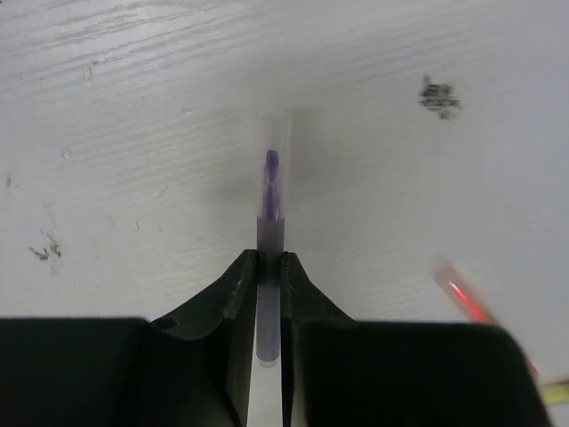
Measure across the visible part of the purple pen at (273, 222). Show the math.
True size ≈ 12.1 cm
Opposite edges: (273, 115), (273, 365)
Size in the image = 365 − 115 = 250 px
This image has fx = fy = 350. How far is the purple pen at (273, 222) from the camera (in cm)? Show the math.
Depth = focal length × true size ÷ size in the image = 350 × 12.1 ÷ 250 = 16.9 cm
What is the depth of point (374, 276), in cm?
19.1
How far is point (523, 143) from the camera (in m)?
0.169
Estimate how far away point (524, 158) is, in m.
0.172
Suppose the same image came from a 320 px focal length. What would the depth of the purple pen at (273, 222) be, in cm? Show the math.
Depth = focal length × true size ÷ size in the image = 320 × 12.1 ÷ 250 = 15.5 cm
